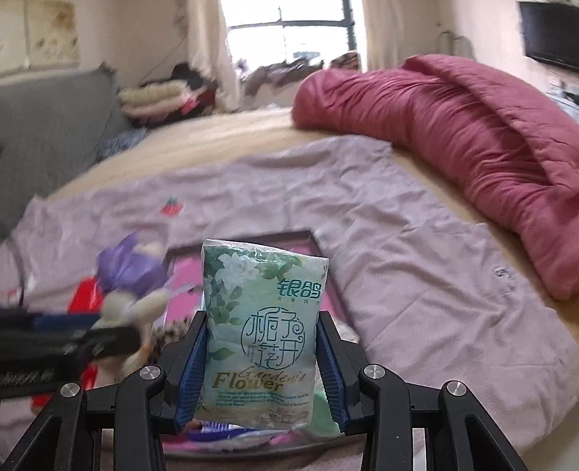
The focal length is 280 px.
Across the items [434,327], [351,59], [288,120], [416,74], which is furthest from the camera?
[351,59]

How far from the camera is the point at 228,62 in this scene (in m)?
2.301

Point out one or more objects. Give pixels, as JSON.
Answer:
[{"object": "window", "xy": [286, 16]}]

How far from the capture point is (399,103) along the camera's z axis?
758 millimetres

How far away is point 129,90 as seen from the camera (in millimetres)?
1645

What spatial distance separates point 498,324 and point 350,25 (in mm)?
4052

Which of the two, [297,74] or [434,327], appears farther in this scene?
[297,74]

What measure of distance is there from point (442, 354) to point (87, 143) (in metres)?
1.680

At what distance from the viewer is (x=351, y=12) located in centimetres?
284.8

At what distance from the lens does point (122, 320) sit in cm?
15.1

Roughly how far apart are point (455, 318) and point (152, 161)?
3.558 ft

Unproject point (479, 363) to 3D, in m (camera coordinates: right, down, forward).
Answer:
(0.208, 0.133, 0.225)

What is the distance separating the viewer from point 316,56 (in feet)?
10.462

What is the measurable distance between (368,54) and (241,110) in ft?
4.985

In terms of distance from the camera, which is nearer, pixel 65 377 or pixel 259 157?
pixel 65 377

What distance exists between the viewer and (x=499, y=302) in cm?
28.4

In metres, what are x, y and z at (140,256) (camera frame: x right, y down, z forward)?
(-0.106, 0.014, 0.179)

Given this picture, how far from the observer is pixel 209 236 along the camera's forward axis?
0.477 m
